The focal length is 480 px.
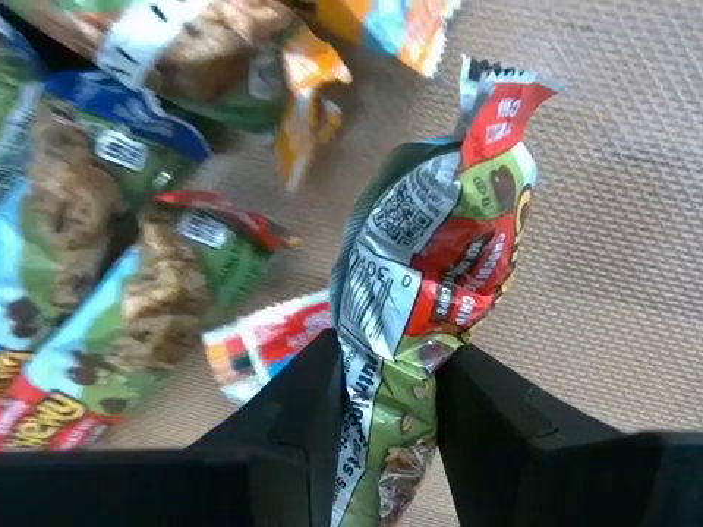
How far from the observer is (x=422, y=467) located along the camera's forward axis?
0.315 ft

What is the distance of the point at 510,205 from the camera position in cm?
8.1

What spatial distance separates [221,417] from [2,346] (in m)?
0.069

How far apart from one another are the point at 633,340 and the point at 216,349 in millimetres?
111

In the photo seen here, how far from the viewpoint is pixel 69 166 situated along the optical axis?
10.9 centimetres

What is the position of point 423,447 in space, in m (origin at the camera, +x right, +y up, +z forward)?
(0.014, -0.036, 0.093)

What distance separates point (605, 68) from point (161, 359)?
0.131m

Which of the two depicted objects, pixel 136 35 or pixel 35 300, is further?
pixel 35 300

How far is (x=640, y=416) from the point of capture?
13.7 cm

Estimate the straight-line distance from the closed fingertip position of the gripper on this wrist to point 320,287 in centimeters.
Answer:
3.5

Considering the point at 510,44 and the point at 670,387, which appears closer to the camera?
the point at 510,44

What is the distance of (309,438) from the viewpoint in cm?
6.2

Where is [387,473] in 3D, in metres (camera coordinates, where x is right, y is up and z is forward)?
(0.007, -0.041, 0.094)

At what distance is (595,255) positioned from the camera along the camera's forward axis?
0.123m

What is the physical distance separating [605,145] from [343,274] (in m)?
0.072

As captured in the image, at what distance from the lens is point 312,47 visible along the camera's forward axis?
0.295 ft

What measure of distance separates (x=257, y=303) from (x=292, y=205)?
3.3cm

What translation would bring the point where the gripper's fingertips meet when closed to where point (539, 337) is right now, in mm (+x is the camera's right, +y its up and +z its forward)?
(44, -2, 23)

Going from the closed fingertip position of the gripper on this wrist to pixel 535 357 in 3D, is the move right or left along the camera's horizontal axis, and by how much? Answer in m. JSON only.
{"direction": "right", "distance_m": 0.044}

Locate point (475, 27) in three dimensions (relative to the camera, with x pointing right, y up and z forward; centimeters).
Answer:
(2.8, 5.4, 10.9)

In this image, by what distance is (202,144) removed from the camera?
0.116 meters

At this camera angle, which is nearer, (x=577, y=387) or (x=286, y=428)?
(x=286, y=428)

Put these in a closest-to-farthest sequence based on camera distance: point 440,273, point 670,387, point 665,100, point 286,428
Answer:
point 286,428 → point 440,273 → point 665,100 → point 670,387

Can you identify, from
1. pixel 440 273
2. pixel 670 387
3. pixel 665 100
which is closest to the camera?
pixel 440 273

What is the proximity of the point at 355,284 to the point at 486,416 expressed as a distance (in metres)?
0.032

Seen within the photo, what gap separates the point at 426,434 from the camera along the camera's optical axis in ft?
0.301

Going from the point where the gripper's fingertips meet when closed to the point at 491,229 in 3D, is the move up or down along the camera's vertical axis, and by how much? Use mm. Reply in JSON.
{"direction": "up", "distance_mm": 24}
